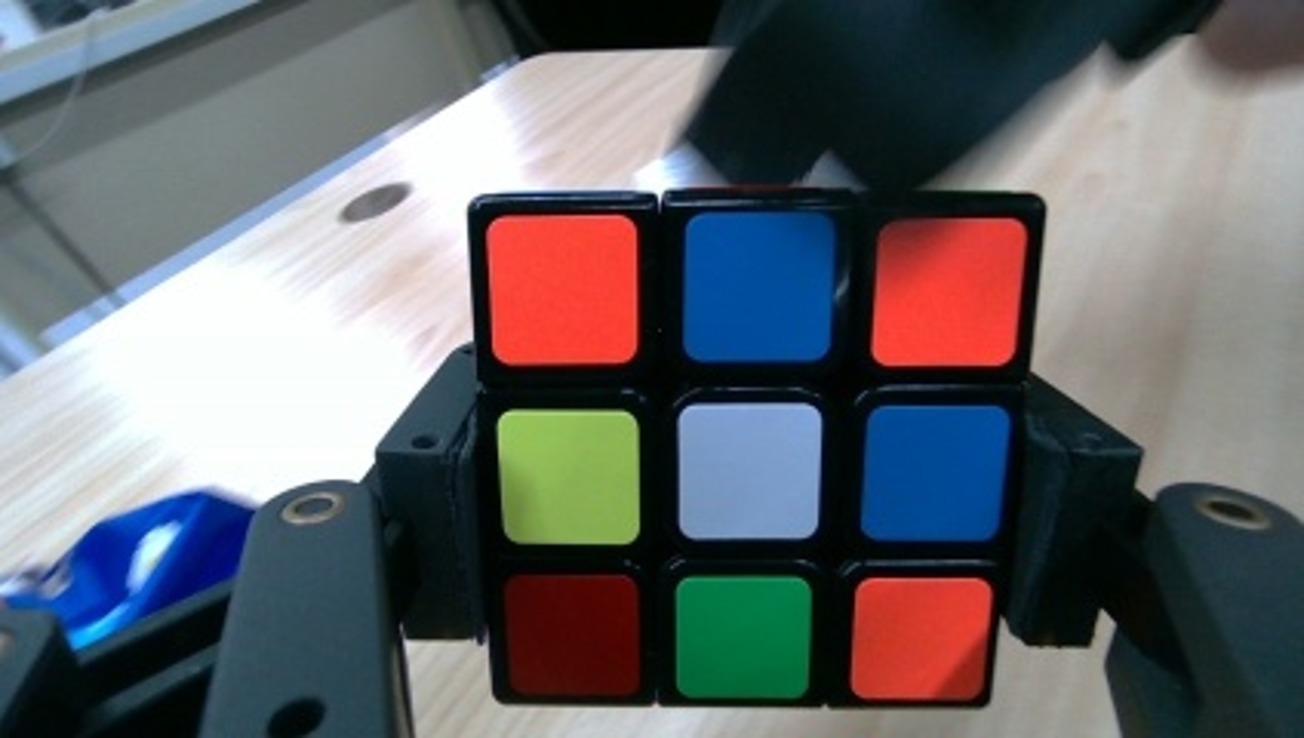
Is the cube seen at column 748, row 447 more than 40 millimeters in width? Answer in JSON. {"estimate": false}
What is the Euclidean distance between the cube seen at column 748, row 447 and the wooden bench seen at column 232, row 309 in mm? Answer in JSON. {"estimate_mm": 391}
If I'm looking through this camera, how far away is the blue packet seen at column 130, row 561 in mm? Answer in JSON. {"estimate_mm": 194}
